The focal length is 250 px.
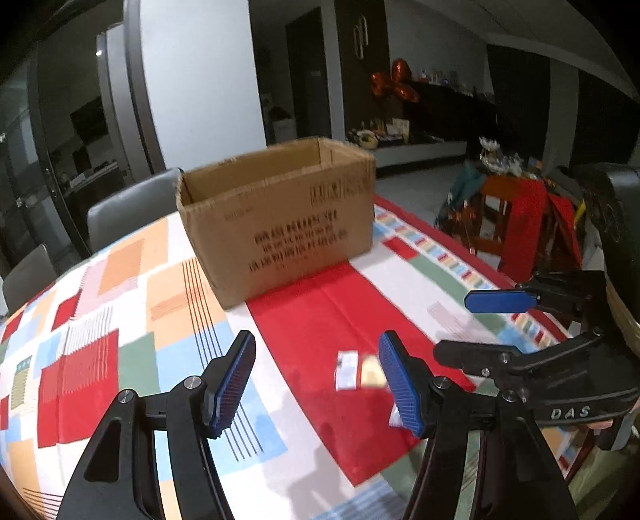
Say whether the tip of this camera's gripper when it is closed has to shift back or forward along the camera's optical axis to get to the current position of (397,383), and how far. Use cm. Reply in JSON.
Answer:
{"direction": "back", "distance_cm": 4.4}

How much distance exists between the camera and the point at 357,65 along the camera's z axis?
1789mm

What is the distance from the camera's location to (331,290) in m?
0.32

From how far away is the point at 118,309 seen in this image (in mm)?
317

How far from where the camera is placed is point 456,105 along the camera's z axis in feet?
7.93

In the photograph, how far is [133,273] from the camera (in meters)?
0.39

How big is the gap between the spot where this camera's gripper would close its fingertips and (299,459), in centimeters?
13.4

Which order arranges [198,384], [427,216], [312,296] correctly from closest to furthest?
[198,384] → [312,296] → [427,216]

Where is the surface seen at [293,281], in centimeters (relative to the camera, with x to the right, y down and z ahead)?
(-3.2, 1.2, 32.9)

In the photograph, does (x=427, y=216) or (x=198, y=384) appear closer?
(x=198, y=384)

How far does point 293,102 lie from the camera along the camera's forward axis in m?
2.87

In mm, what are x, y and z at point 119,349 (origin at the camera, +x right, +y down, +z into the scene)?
(-286, 111, 258)

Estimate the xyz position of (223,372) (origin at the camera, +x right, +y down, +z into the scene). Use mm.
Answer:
(-35, 38, 82)

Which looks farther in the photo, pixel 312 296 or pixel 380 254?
pixel 380 254

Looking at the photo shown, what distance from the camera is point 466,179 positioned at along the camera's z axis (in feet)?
1.58

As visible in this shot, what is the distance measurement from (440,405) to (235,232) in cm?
23.3

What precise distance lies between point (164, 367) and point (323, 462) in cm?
21.1

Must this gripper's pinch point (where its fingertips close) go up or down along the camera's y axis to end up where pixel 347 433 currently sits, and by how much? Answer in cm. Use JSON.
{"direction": "down", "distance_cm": 10.9}

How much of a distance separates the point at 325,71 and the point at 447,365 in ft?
9.60

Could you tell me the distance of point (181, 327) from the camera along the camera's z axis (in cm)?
28.7

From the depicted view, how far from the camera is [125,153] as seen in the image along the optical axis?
1030 millimetres

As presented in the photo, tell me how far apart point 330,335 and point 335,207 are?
0.487ft

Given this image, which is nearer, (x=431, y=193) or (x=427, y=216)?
(x=427, y=216)

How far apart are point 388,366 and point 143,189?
75.7cm

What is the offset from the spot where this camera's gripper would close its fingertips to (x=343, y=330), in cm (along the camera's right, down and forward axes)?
(3.0, 3.1, 14.0)

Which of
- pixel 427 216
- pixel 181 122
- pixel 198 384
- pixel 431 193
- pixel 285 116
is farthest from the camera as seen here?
pixel 285 116

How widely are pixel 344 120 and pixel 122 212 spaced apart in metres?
2.30
